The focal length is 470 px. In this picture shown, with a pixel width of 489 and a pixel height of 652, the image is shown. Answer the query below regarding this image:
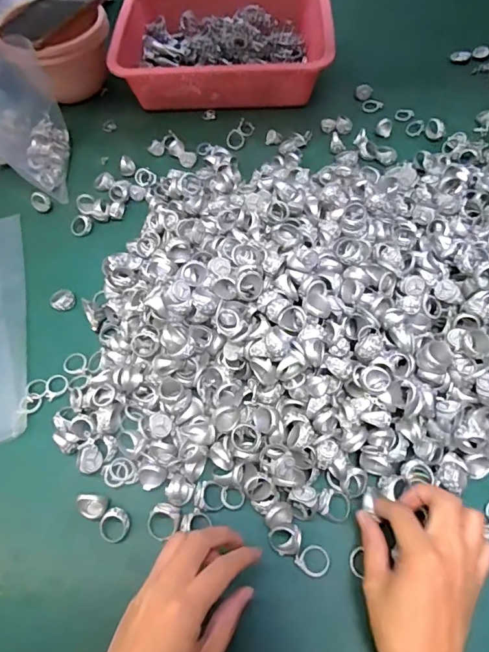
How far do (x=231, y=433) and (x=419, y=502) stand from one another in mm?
157

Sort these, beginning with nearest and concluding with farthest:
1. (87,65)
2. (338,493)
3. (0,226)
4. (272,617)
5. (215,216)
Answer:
1. (272,617)
2. (338,493)
3. (215,216)
4. (0,226)
5. (87,65)

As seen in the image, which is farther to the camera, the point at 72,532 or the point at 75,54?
the point at 75,54

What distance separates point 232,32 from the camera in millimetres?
658

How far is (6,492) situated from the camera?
0.410 meters

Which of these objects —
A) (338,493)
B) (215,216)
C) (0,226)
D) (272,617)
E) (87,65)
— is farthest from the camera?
(87,65)

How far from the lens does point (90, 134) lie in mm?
654

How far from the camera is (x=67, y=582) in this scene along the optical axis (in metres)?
0.376

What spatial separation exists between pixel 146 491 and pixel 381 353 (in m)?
0.233

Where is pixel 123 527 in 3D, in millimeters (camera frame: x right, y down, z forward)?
(-100, 167, 393)

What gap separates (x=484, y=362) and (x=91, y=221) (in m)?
0.460

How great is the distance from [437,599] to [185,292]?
0.956 feet

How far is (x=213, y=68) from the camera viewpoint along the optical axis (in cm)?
62.8

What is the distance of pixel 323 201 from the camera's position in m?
0.464

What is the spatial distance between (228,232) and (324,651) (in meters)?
0.366

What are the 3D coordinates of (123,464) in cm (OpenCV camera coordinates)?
(-10.8, 12.3, 42.0)

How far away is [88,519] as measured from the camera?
0.398 metres

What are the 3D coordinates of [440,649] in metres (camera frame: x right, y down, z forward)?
(0.121, 0.200, 0.291)

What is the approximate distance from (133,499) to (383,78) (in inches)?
26.29

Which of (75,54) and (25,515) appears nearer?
(25,515)

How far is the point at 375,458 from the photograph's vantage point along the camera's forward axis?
1.268 feet

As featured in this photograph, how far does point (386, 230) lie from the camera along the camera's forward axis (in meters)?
0.460

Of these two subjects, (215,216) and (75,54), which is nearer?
(215,216)
